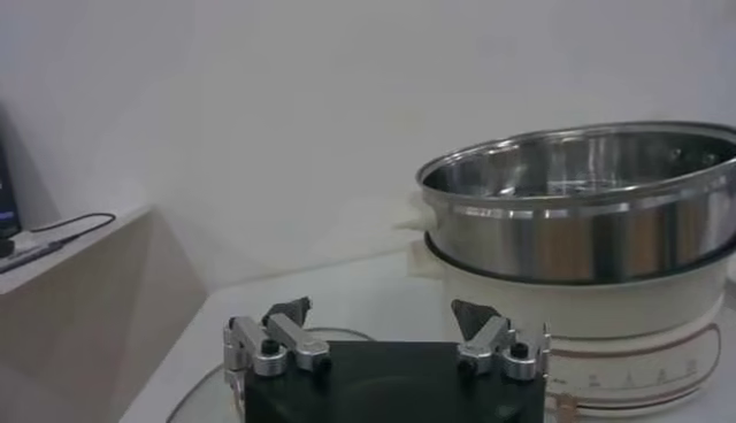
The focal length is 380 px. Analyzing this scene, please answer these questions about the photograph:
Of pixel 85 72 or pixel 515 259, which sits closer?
pixel 515 259

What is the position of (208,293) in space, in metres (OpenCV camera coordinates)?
(-0.343, 0.171, 0.803)

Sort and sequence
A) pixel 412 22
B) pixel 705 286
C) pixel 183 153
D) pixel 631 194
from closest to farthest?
1. pixel 631 194
2. pixel 705 286
3. pixel 412 22
4. pixel 183 153

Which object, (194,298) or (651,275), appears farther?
(194,298)

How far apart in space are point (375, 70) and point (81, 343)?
86.7 centimetres

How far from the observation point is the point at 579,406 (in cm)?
35.2

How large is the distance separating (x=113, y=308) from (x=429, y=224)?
2.541ft

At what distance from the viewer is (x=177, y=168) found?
0.721 m

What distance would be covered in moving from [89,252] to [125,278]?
8.7 centimetres

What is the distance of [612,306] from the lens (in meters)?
0.305

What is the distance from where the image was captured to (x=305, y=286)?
2.327 ft

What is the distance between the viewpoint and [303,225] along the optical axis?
2.476ft

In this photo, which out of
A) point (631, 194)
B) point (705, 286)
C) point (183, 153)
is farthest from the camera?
point (183, 153)

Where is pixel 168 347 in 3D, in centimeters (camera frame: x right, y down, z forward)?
(-45.5, 30.4, 84.8)

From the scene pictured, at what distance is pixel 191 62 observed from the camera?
2.189 ft

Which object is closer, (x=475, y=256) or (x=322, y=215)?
(x=475, y=256)

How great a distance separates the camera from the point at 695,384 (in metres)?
0.343

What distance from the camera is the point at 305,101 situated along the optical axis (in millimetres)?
687

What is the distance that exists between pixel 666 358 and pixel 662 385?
2.9 cm

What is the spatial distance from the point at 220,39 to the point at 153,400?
0.580m

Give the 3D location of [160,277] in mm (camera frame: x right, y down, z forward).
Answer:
(-440, 135, 790)

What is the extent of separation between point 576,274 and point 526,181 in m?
0.240

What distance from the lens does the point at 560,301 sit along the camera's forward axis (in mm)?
314
